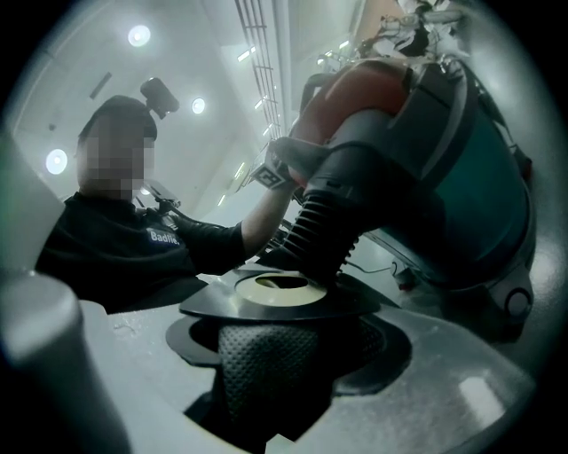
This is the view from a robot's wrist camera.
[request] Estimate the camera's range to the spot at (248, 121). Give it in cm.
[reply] 583.2 cm.
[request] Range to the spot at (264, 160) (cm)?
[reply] 27.3 cm.
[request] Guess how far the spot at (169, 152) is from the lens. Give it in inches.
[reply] 144.9 in.
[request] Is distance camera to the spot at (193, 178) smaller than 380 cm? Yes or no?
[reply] No.
